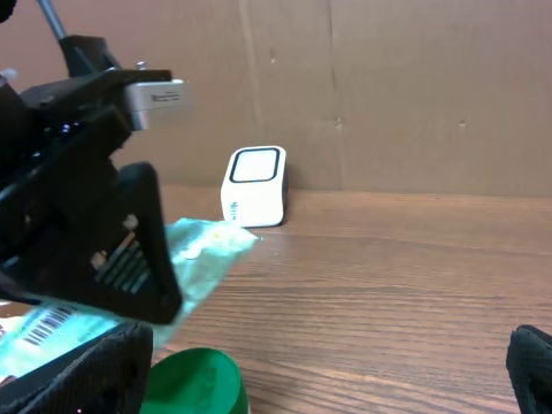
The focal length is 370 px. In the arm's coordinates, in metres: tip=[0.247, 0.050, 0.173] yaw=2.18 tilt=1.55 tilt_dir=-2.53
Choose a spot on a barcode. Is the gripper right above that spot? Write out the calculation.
Barcode: at (56, 315)
Where the gripper would land: below the image
Offset right in the image ≈ -0.129 m
Offset up in the image ≈ 0.058 m
Image right, in the arm's axes = (cos(yaw), sin(yaw)) = (cos(2.18), sin(2.18)) = (-0.572, 0.820)
Image up, in the arm's axes = (-sin(yaw), cos(yaw)) = (-0.820, -0.572)
Move = offset right · image right + offset up · image up = -0.129 · (-0.572, 0.820) + 0.058 · (-0.820, -0.572) = (0.026, -0.139) m
Target = tip + move = (0.247, 0.050) + (0.026, -0.139) = (0.273, -0.089) m
Length of the move = √(0.026² + (-0.139)²) = 0.141 m
Lined up (within 0.02 m)? 0.141 ≥ 0.02, so no
